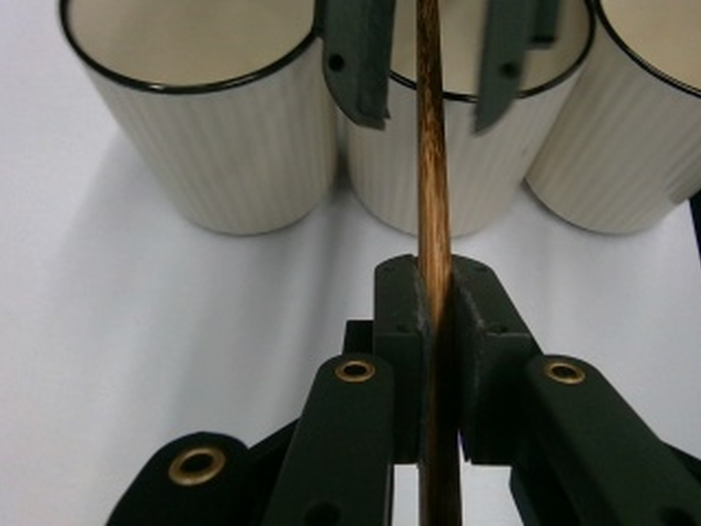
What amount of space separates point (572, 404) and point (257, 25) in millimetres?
195

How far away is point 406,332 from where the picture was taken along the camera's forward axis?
76mm

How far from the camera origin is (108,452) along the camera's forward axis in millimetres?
193

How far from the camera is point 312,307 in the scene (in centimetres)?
21.7

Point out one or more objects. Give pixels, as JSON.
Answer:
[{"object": "slim dark-brown wooden chopstick", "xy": [428, 165]}]

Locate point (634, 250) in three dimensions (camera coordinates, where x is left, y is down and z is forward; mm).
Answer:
(-141, -6, 225)

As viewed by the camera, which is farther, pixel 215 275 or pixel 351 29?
pixel 215 275

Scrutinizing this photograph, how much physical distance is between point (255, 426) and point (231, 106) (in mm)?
123

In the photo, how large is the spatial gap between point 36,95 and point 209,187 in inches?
6.03

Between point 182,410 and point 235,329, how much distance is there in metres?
0.04

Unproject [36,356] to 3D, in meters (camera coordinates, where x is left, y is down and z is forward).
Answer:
(0.131, 0.039, 0.210)

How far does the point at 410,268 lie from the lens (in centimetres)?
10.2

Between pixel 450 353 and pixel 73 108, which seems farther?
pixel 73 108

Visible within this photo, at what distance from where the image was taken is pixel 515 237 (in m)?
0.23

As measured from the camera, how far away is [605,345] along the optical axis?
0.676 feet

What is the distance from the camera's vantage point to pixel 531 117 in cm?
15.5

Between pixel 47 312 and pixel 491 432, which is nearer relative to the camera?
pixel 491 432

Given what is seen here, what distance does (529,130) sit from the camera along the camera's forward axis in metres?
0.16
